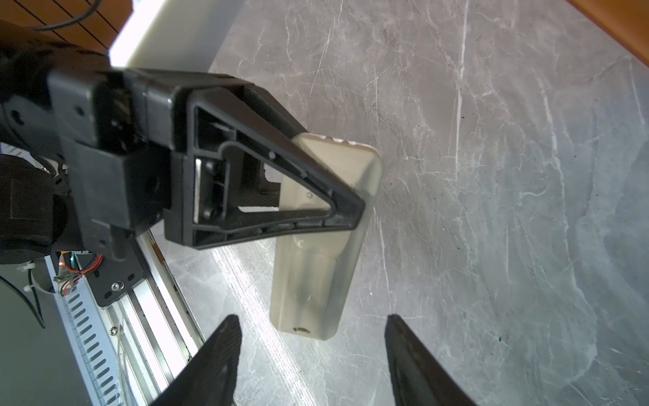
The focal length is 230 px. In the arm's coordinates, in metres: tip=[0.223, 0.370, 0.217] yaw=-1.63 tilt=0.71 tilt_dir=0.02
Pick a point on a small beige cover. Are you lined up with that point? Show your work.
Small beige cover: pixel (316, 258)
Going straight down, the gripper lands at: (319, 305)
Offset right in the image ≈ 0.000 m
Offset up in the image ≈ 0.025 m
Image right, in the arm's axes = (cos(yaw), sin(yaw)) = (cos(-1.63), sin(-1.63)) = (-0.059, -0.998)
Image up, in the arm's axes = (-sin(yaw), cos(yaw)) = (0.998, -0.059)
Move = offset right × image right + offset up × image up = 0.000 × (-0.059, -0.998) + 0.025 × (0.998, -0.059) = (0.025, -0.001) m
Target = tip + move = (0.223, 0.370) + (0.025, -0.001) = (0.248, 0.369) m
Distance to move = √(0.025² + (-0.001)²) = 0.025 m
Lined up (within 0.02 m)? 0.025 ≥ 0.02, so no
